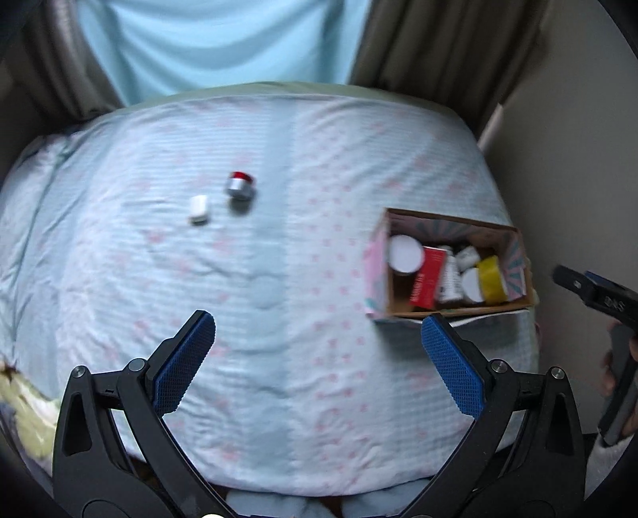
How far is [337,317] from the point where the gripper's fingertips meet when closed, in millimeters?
292

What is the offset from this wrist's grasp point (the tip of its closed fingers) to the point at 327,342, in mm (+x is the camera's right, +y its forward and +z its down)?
(14, 257, 127)

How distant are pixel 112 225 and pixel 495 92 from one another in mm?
1229

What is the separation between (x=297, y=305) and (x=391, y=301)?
0.163m

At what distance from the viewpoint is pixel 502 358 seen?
37.0 cm

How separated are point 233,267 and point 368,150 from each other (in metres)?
0.408

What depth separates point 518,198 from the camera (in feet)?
2.068

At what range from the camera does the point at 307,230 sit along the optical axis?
468 millimetres

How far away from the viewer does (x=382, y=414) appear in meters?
0.332

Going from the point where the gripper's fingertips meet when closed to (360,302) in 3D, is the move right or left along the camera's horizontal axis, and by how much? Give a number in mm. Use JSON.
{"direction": "right", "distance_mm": 72}

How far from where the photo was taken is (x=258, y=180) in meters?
0.505

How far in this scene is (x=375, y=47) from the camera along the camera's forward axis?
0.575 meters

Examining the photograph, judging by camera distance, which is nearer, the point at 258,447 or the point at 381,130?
the point at 258,447

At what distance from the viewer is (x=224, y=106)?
594mm

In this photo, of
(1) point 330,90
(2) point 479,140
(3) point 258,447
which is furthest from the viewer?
(2) point 479,140

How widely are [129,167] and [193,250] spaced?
356mm

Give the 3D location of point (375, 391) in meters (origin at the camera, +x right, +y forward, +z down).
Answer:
(0.095, 0.351, 0.245)

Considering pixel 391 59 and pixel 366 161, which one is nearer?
pixel 366 161

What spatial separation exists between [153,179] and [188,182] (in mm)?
110

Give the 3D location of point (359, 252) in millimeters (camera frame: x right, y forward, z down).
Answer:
(76, 457, 14)

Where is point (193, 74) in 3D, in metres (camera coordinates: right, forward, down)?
(-0.532, 0.752, -0.724)

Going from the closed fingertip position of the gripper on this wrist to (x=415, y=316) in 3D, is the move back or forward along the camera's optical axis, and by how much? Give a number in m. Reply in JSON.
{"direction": "forward", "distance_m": 0.190}

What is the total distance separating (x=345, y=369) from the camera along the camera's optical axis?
1.209 feet

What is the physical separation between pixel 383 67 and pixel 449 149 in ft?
1.195

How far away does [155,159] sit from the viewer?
513 millimetres

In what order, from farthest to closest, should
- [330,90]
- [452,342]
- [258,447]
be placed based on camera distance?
[330,90] > [258,447] > [452,342]

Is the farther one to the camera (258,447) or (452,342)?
(258,447)
